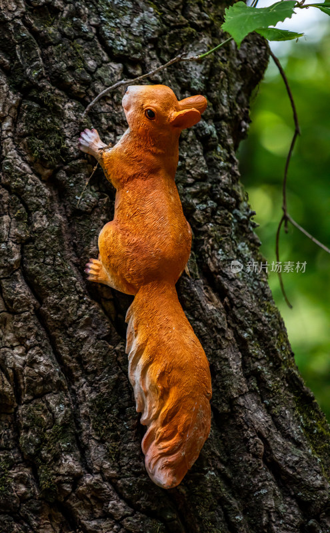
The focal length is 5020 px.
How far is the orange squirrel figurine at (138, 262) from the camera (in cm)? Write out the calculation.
Endpoints: (153, 84), (160, 487)
Actual size ~ 35.0 cm
Size in pixels = sqrt((160 - 153)**2 + (487 - 84)**2) = 403 px
Distance = focal length * actual size / size in pixels = 5020 * 35.0 / 403 = 436.0 cm
